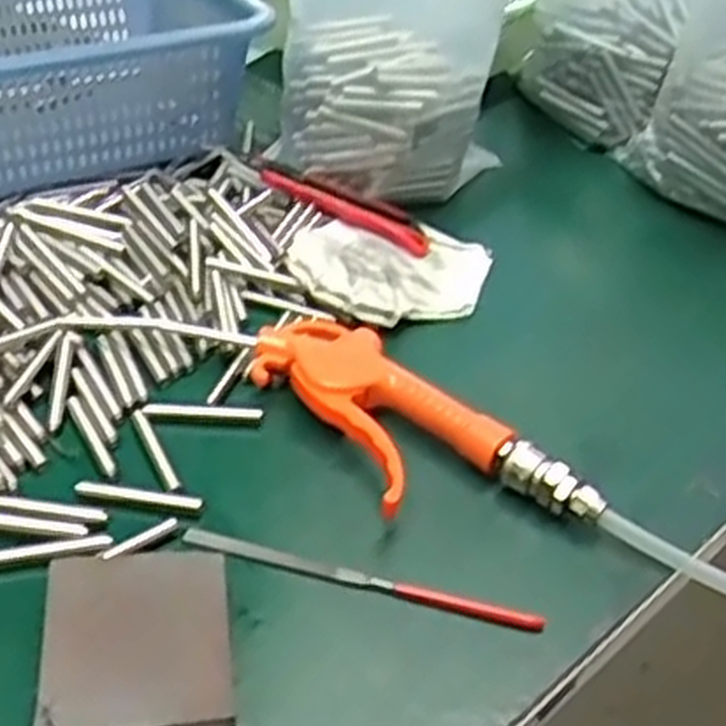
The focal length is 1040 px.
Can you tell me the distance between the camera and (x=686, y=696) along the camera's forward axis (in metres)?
1.38

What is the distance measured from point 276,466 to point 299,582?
0.258ft

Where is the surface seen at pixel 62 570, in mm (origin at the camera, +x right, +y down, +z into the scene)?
(-119, 82, 415)

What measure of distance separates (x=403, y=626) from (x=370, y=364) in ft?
0.47

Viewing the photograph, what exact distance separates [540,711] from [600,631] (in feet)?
0.17

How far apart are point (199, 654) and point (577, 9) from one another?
546mm

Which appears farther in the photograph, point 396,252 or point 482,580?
point 396,252

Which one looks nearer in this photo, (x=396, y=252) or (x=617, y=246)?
(x=396, y=252)

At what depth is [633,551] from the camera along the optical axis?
46.5 cm

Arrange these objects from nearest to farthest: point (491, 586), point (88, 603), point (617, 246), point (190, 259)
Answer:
point (88, 603)
point (491, 586)
point (190, 259)
point (617, 246)

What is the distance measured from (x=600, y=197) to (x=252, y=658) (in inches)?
19.51

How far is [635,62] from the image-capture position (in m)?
0.73

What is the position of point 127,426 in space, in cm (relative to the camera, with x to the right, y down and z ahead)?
(-11.6, 3.1, 51.3)

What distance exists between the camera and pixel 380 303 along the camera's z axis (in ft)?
1.90

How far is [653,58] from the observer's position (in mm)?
725

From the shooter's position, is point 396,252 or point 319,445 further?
point 396,252

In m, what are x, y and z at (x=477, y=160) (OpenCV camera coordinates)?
(0.084, -0.148, 0.753)

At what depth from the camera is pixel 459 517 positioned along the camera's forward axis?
1.595 feet

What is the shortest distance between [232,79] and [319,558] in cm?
34.1

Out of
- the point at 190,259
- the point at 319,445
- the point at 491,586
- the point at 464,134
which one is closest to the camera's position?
the point at 491,586

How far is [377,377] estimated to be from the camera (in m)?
0.52

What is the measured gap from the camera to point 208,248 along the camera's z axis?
24.09 inches

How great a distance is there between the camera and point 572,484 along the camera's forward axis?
0.47 meters
